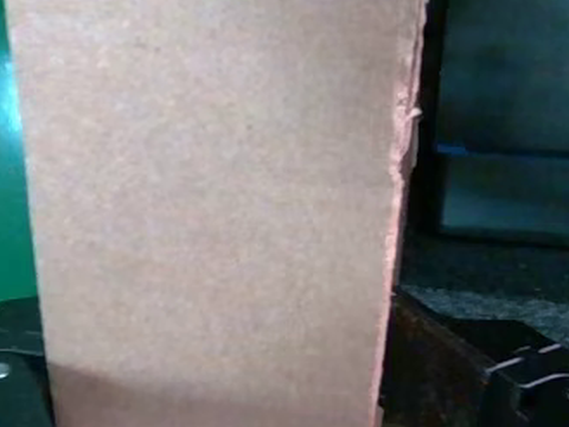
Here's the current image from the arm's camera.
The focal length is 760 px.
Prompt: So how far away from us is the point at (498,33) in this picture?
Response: Close to 16.1 in.

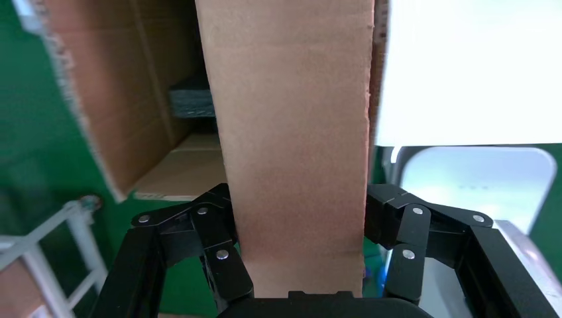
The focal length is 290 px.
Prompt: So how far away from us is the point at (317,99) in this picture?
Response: Close to 4.0 in.

